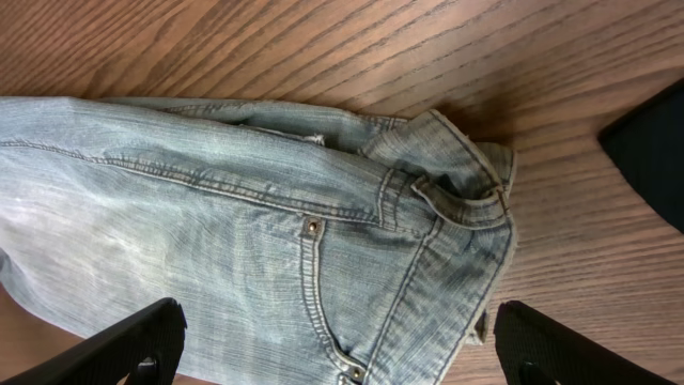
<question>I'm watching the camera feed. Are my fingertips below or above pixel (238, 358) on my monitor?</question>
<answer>above</answer>
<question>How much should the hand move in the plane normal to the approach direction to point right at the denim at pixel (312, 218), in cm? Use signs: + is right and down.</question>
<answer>(-1.6, 2.9)</answer>
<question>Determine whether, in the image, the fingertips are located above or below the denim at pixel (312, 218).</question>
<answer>below</answer>
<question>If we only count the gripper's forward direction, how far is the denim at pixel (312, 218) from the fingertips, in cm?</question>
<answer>10.8</answer>
